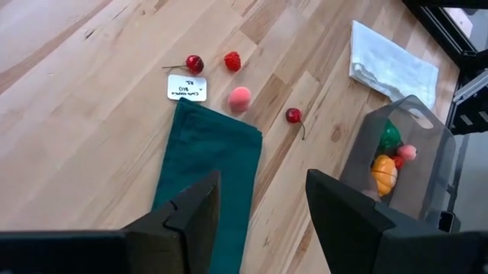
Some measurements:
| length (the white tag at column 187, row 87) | 2 inches |
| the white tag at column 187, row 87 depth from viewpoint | 13 inches |
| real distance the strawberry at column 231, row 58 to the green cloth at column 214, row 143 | 5 inches |
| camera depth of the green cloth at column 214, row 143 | 13 inches |
